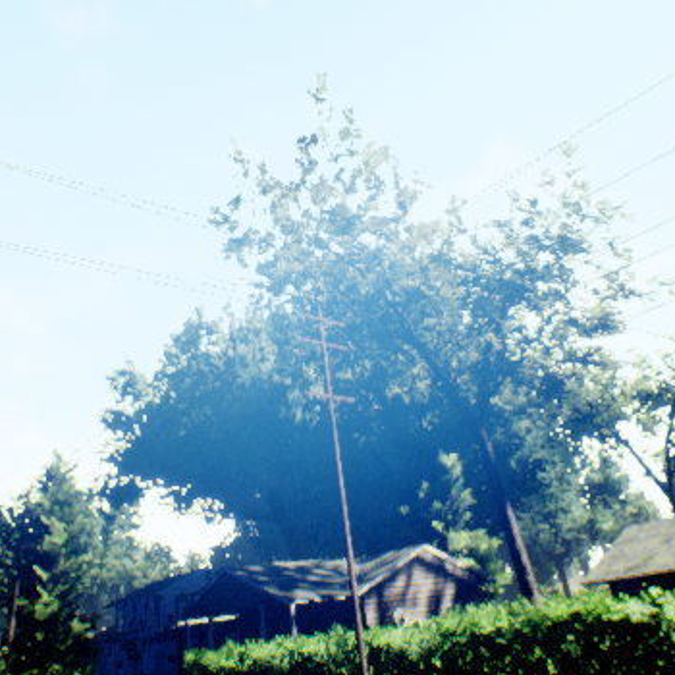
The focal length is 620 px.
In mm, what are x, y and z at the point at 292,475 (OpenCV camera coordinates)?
(-5117, 14808, 71105)

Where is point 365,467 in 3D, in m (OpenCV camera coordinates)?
(2.57, 12.14, 61.96)

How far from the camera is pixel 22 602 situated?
160 feet

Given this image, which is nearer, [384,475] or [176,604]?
[384,475]

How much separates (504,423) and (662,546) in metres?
36.1

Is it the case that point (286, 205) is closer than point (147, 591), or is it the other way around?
point (286, 205)

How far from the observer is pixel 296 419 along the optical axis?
56704 mm

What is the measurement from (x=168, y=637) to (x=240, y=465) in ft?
55.9

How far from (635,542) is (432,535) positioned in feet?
94.1

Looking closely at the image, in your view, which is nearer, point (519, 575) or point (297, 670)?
point (297, 670)

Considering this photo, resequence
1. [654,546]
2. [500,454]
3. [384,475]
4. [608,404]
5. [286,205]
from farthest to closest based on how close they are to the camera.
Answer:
[500,454]
[384,475]
[608,404]
[286,205]
[654,546]

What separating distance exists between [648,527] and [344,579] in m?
16.4

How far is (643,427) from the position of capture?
141ft

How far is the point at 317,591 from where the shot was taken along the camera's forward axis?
3451 centimetres

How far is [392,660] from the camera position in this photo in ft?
62.3

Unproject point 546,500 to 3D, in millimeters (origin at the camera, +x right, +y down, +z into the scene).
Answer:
(21801, 16627, 68750)

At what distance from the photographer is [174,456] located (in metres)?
68.9

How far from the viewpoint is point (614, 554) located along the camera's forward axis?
101ft

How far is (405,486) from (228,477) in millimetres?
16953

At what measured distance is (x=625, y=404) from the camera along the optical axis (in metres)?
42.6

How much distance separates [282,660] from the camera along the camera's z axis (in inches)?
880

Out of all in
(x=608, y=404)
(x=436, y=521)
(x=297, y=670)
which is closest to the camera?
(x=297, y=670)

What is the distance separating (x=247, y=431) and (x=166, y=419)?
31.0 ft
